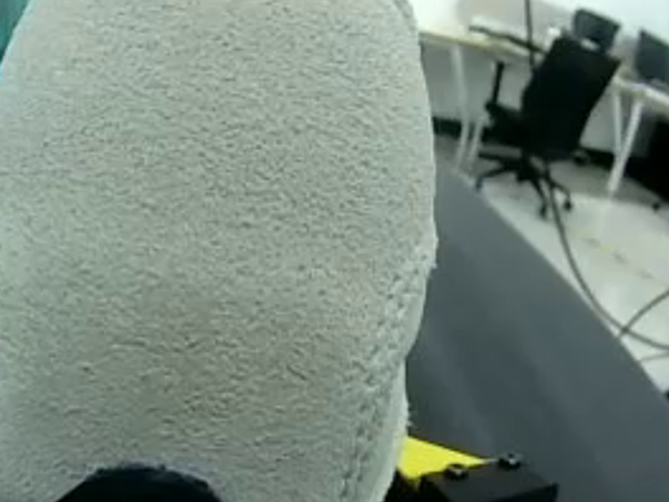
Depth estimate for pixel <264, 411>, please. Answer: 6.4 centimeters
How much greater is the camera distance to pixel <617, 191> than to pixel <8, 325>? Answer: 348.8 centimeters
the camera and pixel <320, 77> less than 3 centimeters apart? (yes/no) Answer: no
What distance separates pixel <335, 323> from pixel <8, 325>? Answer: 4.1 centimeters
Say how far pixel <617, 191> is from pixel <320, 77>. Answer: 409.9 centimeters
